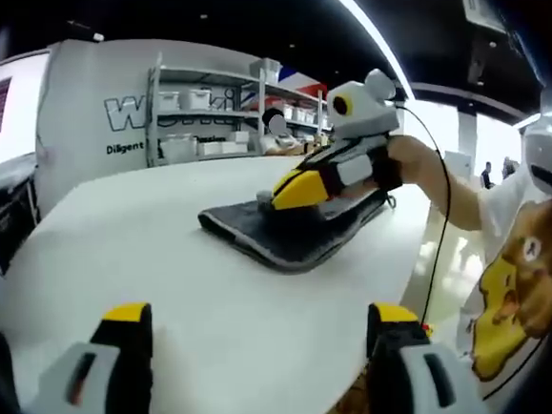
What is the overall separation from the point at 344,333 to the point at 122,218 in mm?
378

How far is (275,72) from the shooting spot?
8.691 feet

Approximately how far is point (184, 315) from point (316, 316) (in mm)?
100

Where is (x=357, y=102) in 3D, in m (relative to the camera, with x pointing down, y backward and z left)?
(-0.113, -0.182, -0.089)

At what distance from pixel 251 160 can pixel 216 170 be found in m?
0.42

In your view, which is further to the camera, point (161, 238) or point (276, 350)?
point (161, 238)

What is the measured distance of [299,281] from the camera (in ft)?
0.57

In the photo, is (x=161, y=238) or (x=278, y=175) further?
(x=278, y=175)

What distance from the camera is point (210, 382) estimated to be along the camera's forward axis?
76 mm

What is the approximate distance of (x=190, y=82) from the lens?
2284 millimetres

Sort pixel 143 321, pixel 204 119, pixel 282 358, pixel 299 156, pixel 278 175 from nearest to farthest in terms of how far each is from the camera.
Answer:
pixel 143 321 → pixel 282 358 → pixel 278 175 → pixel 299 156 → pixel 204 119

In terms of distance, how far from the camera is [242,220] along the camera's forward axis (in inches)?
10.04

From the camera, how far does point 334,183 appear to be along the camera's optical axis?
0.581 ft

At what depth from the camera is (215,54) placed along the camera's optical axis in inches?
96.40

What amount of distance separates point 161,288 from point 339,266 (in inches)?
6.99

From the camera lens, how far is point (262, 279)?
0.17 meters

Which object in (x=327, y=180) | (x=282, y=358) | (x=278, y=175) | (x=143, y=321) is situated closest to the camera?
(x=143, y=321)

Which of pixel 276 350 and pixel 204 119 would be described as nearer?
pixel 276 350

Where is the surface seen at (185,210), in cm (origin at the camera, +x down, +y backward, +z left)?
(0.5, -33.8, 16.4)

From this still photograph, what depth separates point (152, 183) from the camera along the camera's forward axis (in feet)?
1.88

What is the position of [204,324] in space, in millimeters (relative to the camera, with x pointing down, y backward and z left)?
(84, -119, 51)

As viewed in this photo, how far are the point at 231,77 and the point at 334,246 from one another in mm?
2853

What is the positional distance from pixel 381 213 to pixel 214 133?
9.868ft
